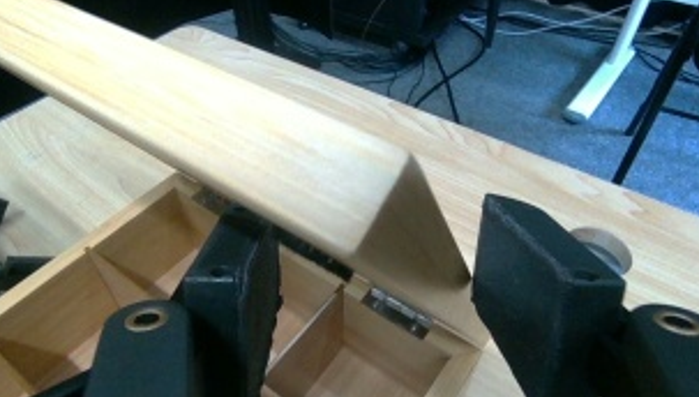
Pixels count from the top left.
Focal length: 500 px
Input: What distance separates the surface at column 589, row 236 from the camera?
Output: 41.3 cm
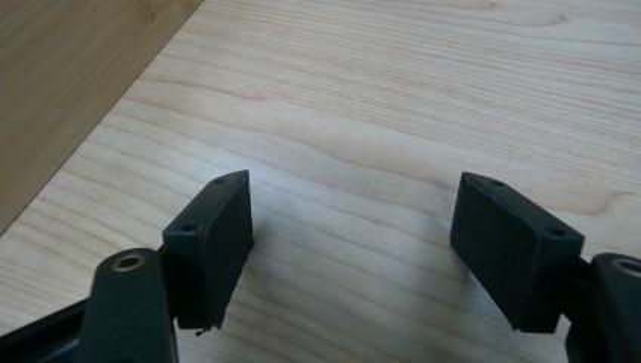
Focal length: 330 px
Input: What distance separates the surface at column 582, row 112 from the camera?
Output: 12.9 cm
